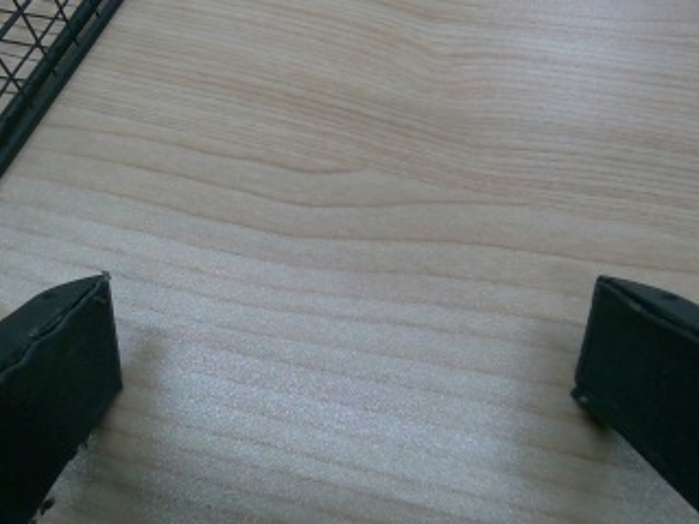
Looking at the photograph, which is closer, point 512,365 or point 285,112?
point 512,365

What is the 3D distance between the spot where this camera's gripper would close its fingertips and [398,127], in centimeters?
4.6

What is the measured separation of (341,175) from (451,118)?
35 mm

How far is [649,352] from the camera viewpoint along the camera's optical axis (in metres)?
0.072

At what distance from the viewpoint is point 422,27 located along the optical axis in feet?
0.478

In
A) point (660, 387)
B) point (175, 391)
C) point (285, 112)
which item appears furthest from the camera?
point (285, 112)

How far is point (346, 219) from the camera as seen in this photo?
11.3cm

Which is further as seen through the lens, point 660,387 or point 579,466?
point 579,466

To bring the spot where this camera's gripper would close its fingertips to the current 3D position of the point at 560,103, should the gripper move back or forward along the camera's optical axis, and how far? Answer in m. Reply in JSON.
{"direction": "forward", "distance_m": 0.022}

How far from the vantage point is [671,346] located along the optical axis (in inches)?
2.71

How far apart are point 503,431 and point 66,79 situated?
0.141m

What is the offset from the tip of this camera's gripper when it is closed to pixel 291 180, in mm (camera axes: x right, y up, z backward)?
(-13, 27, -4)

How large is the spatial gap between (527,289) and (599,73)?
2.97 inches

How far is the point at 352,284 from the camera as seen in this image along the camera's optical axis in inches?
4.14

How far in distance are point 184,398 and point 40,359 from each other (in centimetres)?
3.5

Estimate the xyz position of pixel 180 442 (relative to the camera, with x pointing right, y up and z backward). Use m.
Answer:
(-0.032, -0.034, -0.087)

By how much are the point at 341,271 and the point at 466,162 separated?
0.146 ft

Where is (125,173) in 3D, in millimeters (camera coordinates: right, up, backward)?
(-56, 22, -114)

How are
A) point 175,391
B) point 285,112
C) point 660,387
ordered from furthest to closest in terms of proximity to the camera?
point 285,112, point 175,391, point 660,387

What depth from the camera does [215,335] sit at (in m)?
0.097

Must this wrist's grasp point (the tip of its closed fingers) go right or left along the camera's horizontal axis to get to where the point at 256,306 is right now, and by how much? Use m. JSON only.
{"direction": "left", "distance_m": 0.018}

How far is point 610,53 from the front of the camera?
0.478ft

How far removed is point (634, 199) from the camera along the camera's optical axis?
0.400 feet

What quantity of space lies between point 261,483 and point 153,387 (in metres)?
0.028

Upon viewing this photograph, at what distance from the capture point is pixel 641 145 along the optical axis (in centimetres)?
13.0

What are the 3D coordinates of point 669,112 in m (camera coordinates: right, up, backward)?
(0.086, 0.040, -0.136)

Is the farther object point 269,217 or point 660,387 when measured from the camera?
point 269,217
